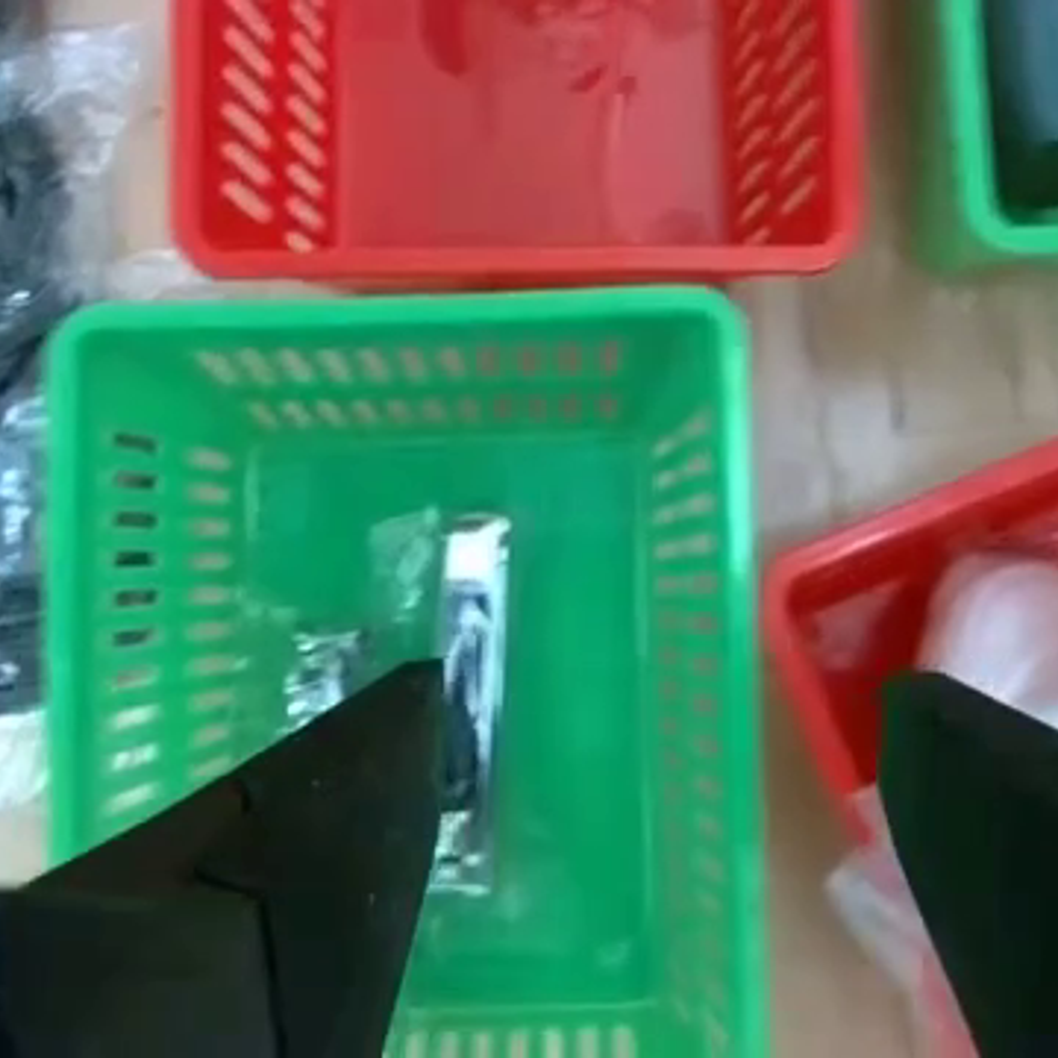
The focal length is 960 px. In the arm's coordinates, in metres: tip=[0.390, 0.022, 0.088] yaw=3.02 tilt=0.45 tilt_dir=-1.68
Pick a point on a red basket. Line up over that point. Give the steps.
Red basket: at (474, 142)
Where the gripper would land: (622, 659)
Error right in the image ~ -0.033 m
Error up in the image ~ 0.113 m
Image right, in the arm's axes = (cos(yaw), sin(yaw)) = (cos(3.02), sin(3.02)) = (-0.993, 0.121)
Image up, in the arm's axes = (-sin(yaw), cos(yaw)) = (-0.121, -0.993)
Move = error right * image right + error up * image up = -0.033 * (-0.993, 0.121) + 0.113 * (-0.121, -0.993) = (0.019, -0.116) m
Goal = tip + move = (0.390, 0.022) + (0.019, -0.116) = (0.409, -0.094) m
Length of the move = sqrt(0.019**2 + (-0.116)**2) = 0.118 m
Already lined up (within 0.02 m)? 0.118 >= 0.02, so no
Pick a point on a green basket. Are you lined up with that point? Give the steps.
Green basket: at (265, 424)
Where the gripper would land: (622, 659)
Error right in the image ~ -0.074 m
Error up in the image ~ 0.047 m
Image right, in the arm's axes = (cos(yaw), sin(yaw)) = (cos(3.02), sin(3.02)) = (-0.993, 0.121)
Image up, in the arm's axes = (-sin(yaw), cos(yaw)) = (-0.121, -0.993)
Move = error right * image right + error up * image up = -0.074 * (-0.993, 0.121) + 0.047 * (-0.121, -0.993) = (0.068, -0.056) m
Goal = tip + move = (0.390, 0.022) + (0.068, -0.056) = (0.458, -0.034) m
Length of the move = sqrt(0.068**2 + (-0.056)**2) = 0.088 m
Lined up (within 0.02 m)? 0.088 >= 0.02, so no
